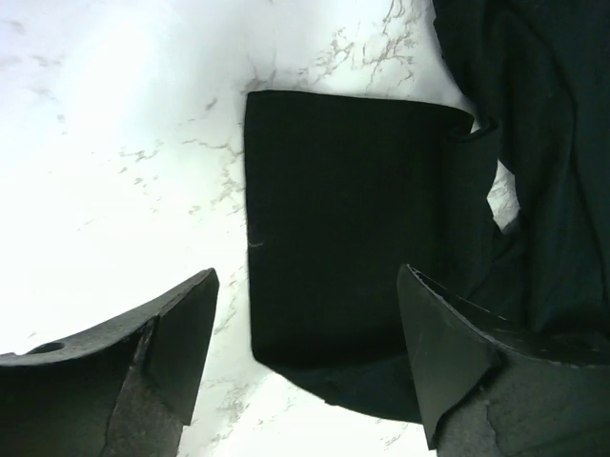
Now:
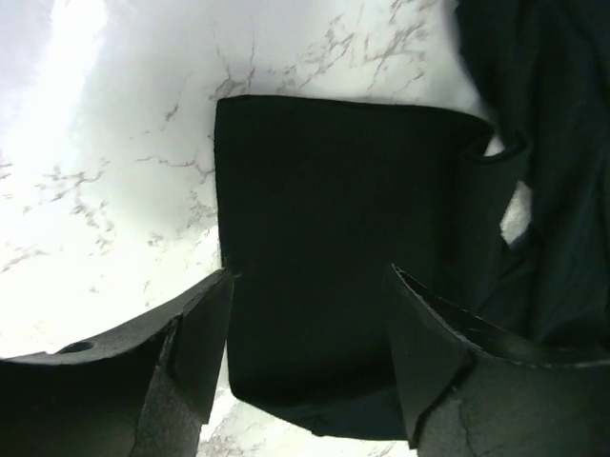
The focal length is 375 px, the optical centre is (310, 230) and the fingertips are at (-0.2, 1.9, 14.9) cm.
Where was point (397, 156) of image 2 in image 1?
[393, 142]
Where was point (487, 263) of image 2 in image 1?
[476, 237]
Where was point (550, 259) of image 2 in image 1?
[538, 240]
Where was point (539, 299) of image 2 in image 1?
[533, 280]
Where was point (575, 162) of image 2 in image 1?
[548, 147]
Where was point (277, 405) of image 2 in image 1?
[293, 368]
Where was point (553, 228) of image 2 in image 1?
[537, 210]
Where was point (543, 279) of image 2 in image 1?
[534, 260]
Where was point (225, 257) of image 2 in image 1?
[250, 228]
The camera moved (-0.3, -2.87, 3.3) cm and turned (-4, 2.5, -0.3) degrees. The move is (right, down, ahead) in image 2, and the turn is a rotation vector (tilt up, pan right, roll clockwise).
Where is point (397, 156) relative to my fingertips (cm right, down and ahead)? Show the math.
In image 1: (393, 142)
Lens distortion: small
Without the rotation = (393, 142) rotated by (4, -2.5, 0.3) degrees = (378, 115)
Parallax in y = 115 - 156 = -41 px
Pixels from centre = 115 - 230 = -115 px
Depth = (focal length × move down - pixels from centre × move ahead) / parallax = (375 × (-2.87) - (-115) × 3.3) / (-41) = (-1076.25 - (-379.5)) / (-41) = -696.75 / (-41) = 17.0 cm
Right of the camera = (x - centre x) × depth / focal length = (397 - 310) × 17.0 / 375 = 3.9 cm
Down from the camera = (y - centre y) × depth / focal length = (156 - 230) × 17.0 / 375 = -3.4 cm
From the fingertips = (right, down, depth) - fingertips = (3.9, -3.4, 17.0) - (-0.2, 1.9, 14.9) = (4.1, -5.3, 2.1) cm
Between the fingers? no
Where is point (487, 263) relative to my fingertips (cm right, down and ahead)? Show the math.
In image 1: (476, 237)
Lens distortion: small
Without the rotation = (476, 237) rotated by (4, -2.5, 0.3) degrees = (457, 212)
Parallax in y = 212 - 263 = -51 px
Pixels from centre = 212 - 230 = -18 px
Depth = (focal length × move down - pixels from centre × move ahead) / parallax = (375 × (-2.87) - (-18) × 3.3) / (-51) = (-1076.25 - (-59.4)) / (-51) = -1016.85 / (-51) = 19.9 cm
Right of the camera = (x - centre x) × depth / focal length = (487 - 310) × 19.9 / 375 = 9.4 cm
Down from the camera = (y - centre y) × depth / focal length = (263 - 230) × 19.9 / 375 = 1.8 cm
From the fingertips = (right, down, depth) - fingertips = (9.4, 1.8, 19.9) - (-0.2, 1.9, 14.9) = (9.6, -0.1, 5.0) cm
Between the fingers? no
